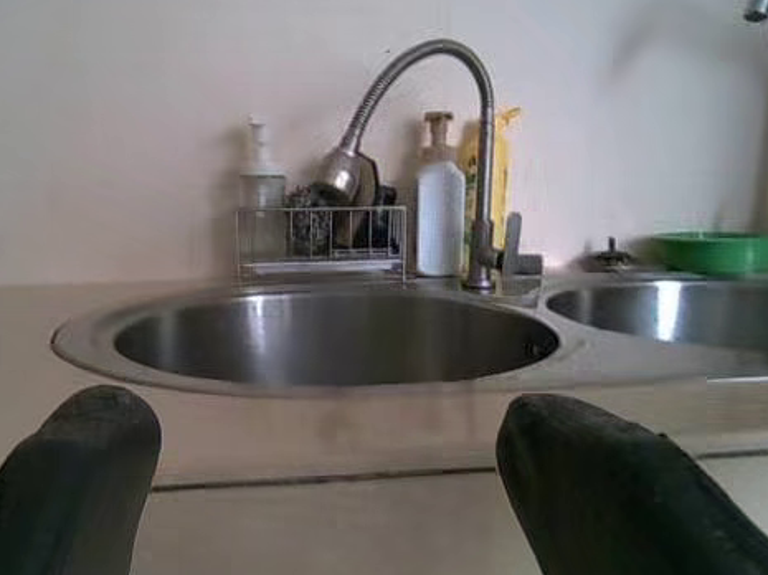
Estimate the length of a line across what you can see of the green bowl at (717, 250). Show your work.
Real size ≈ 4.9 cm
Edges: (716, 275), (718, 234)
Size in pixels = √((718 − 716)² + (275 − 234)²) = 41 px
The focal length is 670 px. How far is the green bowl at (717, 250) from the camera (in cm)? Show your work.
Distance = focal length × real size ÷ size in pixels = 670 × 4.9 ÷ 41 = 80.1 cm
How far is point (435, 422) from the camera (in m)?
0.32
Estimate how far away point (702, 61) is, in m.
0.84
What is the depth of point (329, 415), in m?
0.33
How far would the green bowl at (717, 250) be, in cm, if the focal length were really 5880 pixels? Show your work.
Distance = focal length × real size ÷ size in pixels = 5880 × 4.9 ÷ 41 = 702.7 cm
